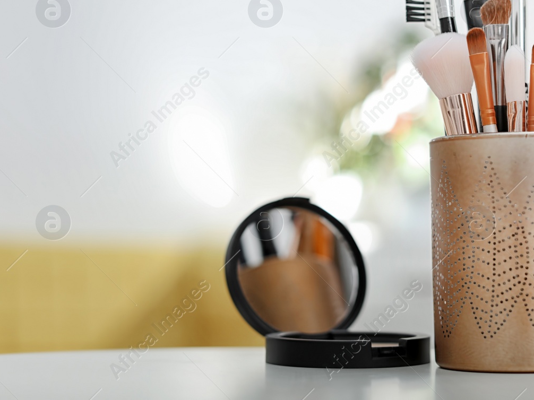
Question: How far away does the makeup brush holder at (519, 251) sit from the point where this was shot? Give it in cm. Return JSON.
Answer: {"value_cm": 48}

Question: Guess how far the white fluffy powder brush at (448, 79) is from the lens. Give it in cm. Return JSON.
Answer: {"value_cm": 50}

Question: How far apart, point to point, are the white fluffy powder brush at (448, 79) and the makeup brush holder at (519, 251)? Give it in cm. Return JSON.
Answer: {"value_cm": 8}

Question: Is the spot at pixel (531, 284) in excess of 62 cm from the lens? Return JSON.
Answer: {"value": false}

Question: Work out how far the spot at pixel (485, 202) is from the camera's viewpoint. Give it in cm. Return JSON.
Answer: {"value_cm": 49}

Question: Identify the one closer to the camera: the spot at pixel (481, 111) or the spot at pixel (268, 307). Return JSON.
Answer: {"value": "spot at pixel (481, 111)"}

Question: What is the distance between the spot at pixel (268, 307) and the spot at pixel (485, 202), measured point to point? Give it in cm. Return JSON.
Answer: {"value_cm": 20}

